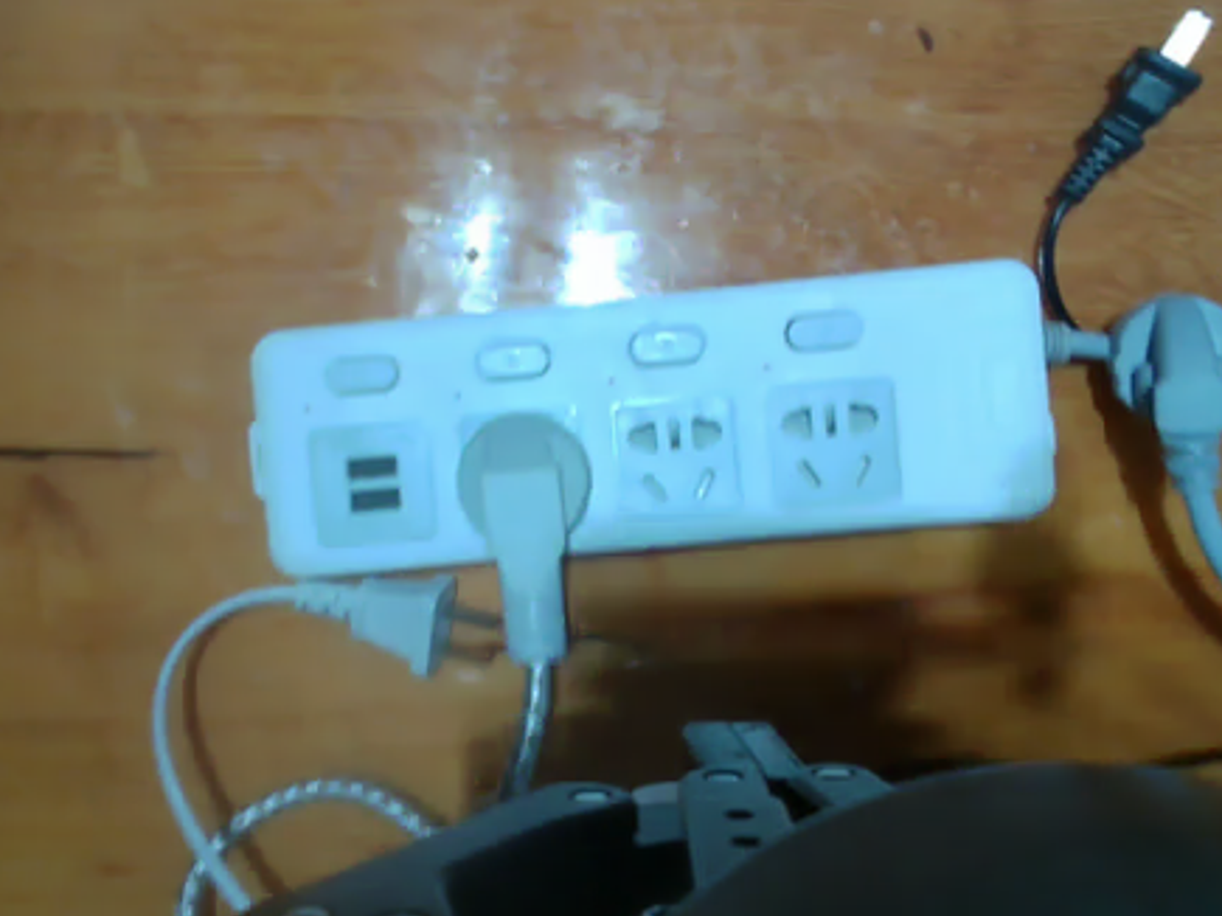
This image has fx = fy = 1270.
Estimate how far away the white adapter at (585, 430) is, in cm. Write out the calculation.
Real size ~ 21.6 cm
Edges: (254, 463), (1046, 385)
Size in the image = sqrt((1046 - 254)**2 + (463 - 385)**2) = 796 px
Distance = focal length * real size / size in the image = 1270 * 21.6 / 796 = 34.5 cm
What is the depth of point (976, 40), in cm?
36.9
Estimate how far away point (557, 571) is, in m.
0.321
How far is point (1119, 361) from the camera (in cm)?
34.7
